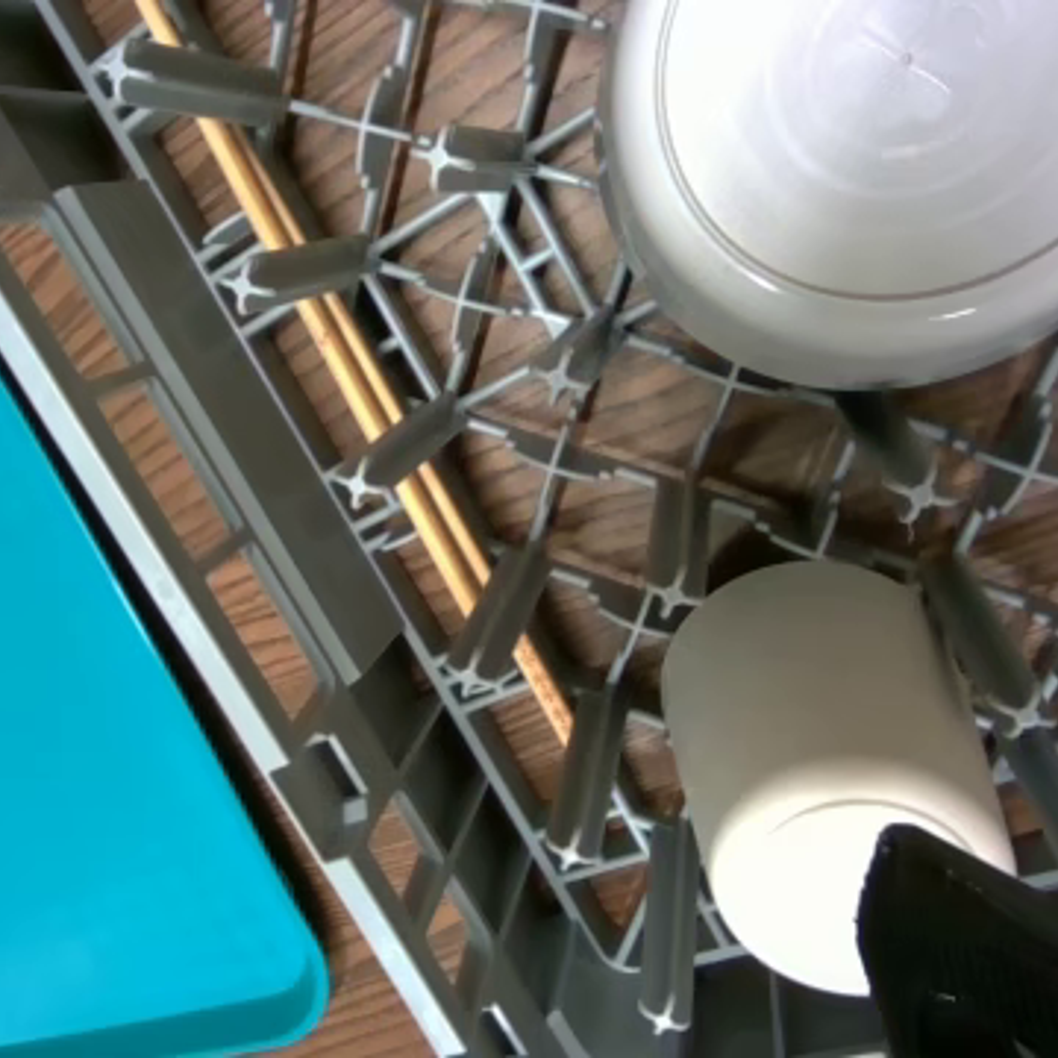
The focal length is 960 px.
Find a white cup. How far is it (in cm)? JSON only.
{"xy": [818, 721], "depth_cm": 19.0}
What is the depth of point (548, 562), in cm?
29.5
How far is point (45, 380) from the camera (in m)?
0.225
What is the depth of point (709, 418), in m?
0.272
